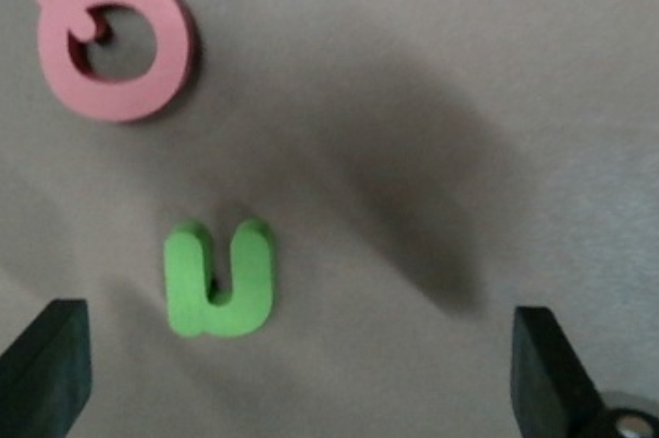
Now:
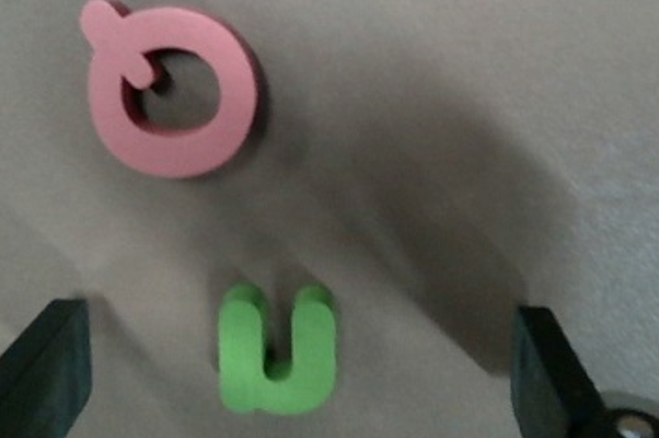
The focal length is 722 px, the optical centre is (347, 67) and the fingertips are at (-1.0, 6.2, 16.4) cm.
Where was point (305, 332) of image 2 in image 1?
[244, 260]
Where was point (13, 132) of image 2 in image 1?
out of view
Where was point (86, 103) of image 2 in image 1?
[37, 57]
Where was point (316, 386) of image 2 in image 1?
[255, 310]
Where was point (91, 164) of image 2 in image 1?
[45, 112]
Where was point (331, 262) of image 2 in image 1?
[266, 197]
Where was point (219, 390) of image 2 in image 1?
[167, 315]
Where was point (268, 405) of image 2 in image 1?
[212, 328]
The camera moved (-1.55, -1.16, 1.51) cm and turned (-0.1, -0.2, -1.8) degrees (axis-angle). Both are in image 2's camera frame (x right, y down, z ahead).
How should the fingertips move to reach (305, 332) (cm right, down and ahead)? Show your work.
Same point in image 1: (244, 260)
Lens distortion: small
Corrected for the turn = (244, 260) rotated by (0.1, 0.2, 1.8) degrees = (241, 255)
Shift in y = 255 - 332 = -77 px
Pixels from centre = 255 - 67 = 188 px
Depth = (focal length * move down - pixels from centre * move ahead) / shift = (722 * (-1.16) - 188 * 1.51) / (-77) = (-837.52 - 283.88) / (-77) = -1121.4 / (-77) = 14.6 cm
Right of the camera = (x - centre x) * depth / focal length = (305 - 347) * 14.6 / 722 = -0.8 cm
Down from the camera = (y - centre y) * depth / focal length = (332 - 67) * 14.6 / 722 = 5.4 cm
From the fingertips = (right, down, depth) - fingertips = (-0.8, 5.4, 14.6) - (-1.0, 6.2, 16.4) = (0.2, -0.8, -1.8) cm
Would closing now pinch that exact spot? maybe
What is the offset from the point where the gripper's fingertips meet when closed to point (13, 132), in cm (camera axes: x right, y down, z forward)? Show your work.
Same point in image 1: out of view, so can't triangulate
Depth by eye ≈ 14.6 cm
Right of the camera = (x - centre x) * depth / focal length = (13 - 347) * 14.6 / 722 = -6.8 cm
Down from the camera = (y - centre y) * depth / focal length = (132 - 67) * 14.6 / 722 = 1.3 cm
From the fingertips = (right, down, depth) - fingertips = (-6.8, 1.3, 14.6) - (-1.0, 6.2, 16.4) = (-5.8, -4.9, -1.8) cm
Would closing now pinch that exact spot? no
